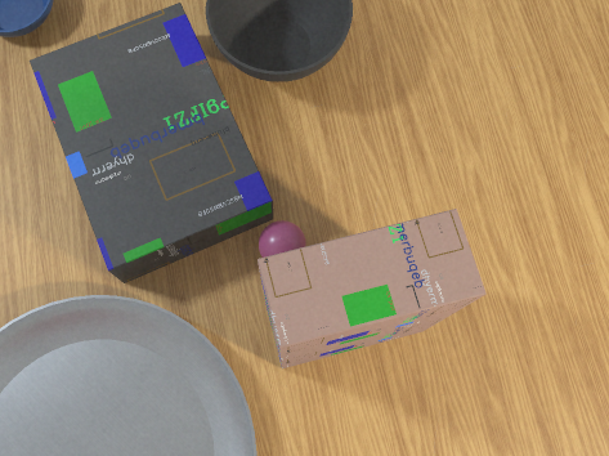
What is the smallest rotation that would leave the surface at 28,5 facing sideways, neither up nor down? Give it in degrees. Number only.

90

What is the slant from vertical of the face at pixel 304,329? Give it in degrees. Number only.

90

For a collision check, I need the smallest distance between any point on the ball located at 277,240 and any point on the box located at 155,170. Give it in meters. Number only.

0.008

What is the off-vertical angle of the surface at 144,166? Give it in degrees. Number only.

90

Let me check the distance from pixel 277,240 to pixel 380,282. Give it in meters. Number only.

0.171

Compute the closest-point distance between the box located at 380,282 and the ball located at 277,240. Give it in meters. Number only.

0.025

